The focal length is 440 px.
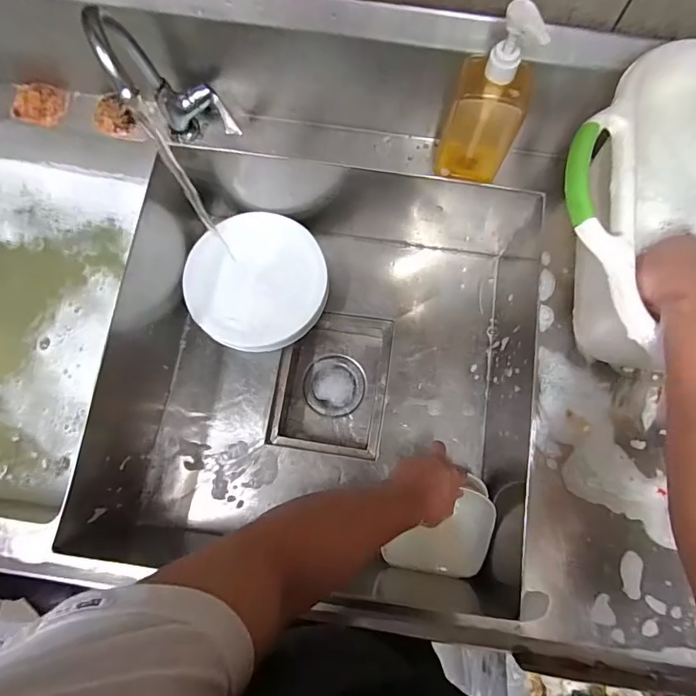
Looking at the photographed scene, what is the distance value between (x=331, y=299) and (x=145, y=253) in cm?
30.3

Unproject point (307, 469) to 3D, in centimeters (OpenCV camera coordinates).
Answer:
(-6.3, 19.6, 70.9)

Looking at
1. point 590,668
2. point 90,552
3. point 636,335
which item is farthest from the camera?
point 90,552

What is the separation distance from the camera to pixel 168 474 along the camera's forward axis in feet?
2.393

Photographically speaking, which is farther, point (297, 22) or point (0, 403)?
point (0, 403)

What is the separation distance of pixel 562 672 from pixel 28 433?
0.753 metres

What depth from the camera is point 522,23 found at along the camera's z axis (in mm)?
399

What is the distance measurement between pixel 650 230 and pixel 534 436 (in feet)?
0.843

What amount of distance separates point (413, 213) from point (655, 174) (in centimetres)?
42.1

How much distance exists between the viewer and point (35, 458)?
2.096ft

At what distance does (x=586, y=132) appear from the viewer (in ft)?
1.342

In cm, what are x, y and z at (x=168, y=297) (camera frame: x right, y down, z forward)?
(-28.1, -7.8, 70.8)

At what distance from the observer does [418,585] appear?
2.041 feet

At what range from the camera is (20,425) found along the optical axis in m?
0.654

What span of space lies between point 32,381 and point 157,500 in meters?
0.257

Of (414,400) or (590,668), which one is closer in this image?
(590,668)

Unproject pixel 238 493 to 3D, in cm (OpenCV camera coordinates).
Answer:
(-17.4, 23.6, 71.7)

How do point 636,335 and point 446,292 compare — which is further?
point 446,292

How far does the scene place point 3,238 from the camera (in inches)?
28.75

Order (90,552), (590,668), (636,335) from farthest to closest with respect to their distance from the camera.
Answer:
(90,552) > (590,668) > (636,335)

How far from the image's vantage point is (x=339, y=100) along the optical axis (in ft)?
1.987

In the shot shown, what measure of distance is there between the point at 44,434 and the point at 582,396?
0.737 metres

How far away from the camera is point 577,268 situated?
0.544 m
